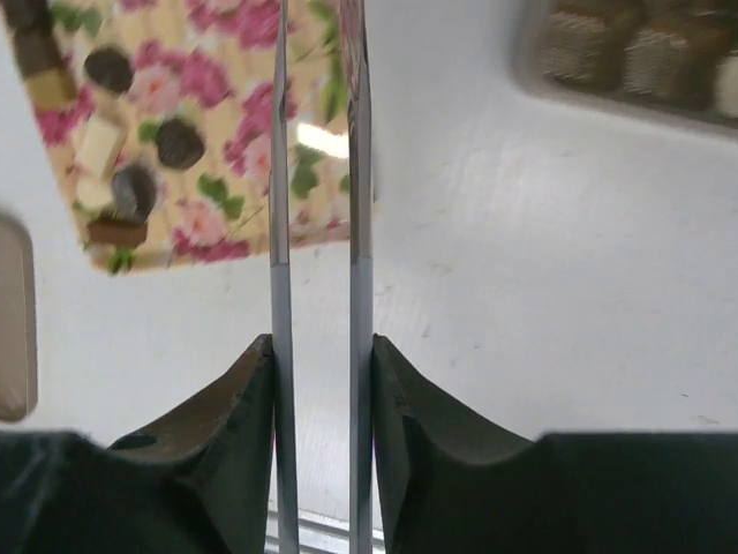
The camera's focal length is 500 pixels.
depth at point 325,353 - 366 mm
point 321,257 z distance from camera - 342 mm
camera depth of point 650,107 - 277 mm
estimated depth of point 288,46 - 295 mm
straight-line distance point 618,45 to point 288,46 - 182 mm
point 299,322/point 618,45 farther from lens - point 299,322
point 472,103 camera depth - 301 mm
